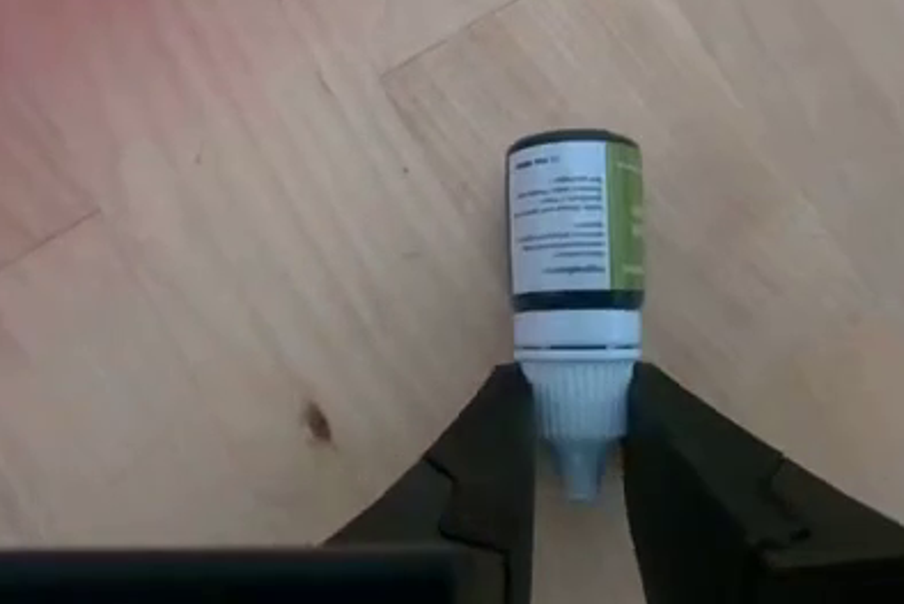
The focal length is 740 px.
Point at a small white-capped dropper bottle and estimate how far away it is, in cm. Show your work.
Position in the image: (574, 168)
Endpoints: (572, 132), (584, 499)
Size in the image = sqrt((584 - 572)^2 + (499 - 132)^2) = 367 px
Actual size ≈ 4.9 cm
Distance = focal length * actual size / size in the image = 740 * 4.9 / 367 = 9.9 cm
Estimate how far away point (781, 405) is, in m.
0.11
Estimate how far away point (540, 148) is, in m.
0.10
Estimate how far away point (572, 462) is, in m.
0.10
